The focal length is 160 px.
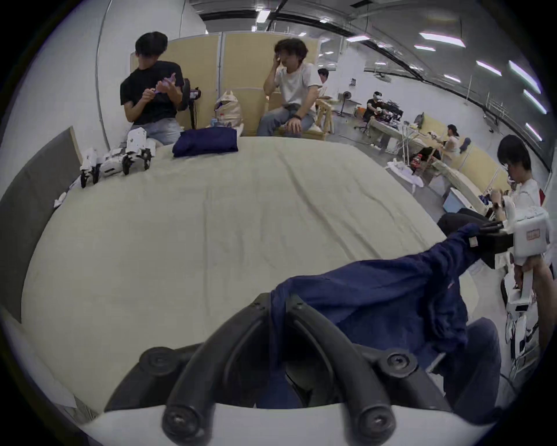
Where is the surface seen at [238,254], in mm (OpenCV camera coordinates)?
(-83, 64, 331)

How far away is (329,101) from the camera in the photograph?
7.855 feet

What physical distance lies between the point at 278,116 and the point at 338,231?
3.598 ft

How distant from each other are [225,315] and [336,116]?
6659 mm

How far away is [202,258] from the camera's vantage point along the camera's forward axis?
31.5 centimetres

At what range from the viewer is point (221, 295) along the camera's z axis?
0.268 meters

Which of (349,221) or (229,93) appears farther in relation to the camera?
(229,93)

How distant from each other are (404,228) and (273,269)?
17.91 inches

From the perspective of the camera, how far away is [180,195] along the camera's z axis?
0.446m

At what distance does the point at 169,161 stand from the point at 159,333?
0.685 m

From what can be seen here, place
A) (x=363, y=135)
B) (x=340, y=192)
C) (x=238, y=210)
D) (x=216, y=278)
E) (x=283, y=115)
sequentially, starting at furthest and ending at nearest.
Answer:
(x=363, y=135) > (x=283, y=115) > (x=340, y=192) > (x=238, y=210) > (x=216, y=278)

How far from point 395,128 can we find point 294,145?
3.611m

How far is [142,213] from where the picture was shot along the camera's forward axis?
1.248ft

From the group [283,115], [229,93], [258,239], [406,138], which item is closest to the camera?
[258,239]

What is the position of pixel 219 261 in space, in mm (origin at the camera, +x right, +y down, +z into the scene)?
(-119, 76, 316)

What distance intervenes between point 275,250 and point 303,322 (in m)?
0.274

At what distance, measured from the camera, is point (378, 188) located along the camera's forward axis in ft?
1.978

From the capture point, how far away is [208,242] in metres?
0.344

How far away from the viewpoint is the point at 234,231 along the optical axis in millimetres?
372

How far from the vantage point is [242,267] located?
0.312 m

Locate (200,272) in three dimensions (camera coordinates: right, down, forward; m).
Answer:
(-0.154, 0.096, 0.293)

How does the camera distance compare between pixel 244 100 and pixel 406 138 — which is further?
pixel 406 138

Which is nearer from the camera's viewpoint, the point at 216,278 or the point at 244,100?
the point at 216,278
